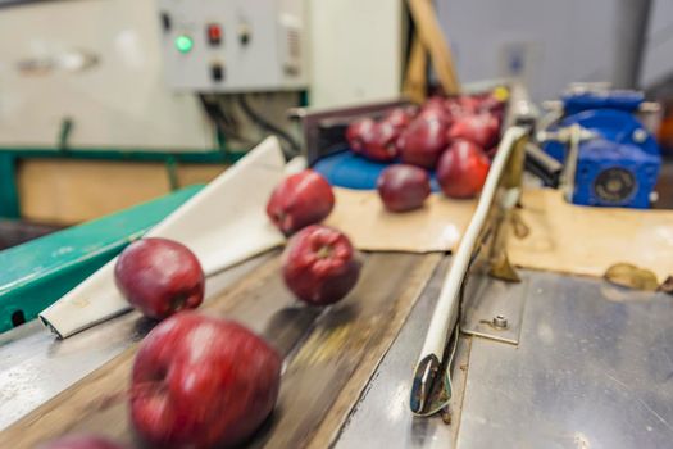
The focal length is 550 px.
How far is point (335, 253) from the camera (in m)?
0.549
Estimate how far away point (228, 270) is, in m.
0.654
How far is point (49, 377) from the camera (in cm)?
47.5
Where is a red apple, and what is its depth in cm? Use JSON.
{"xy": [159, 277], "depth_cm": 51.3}
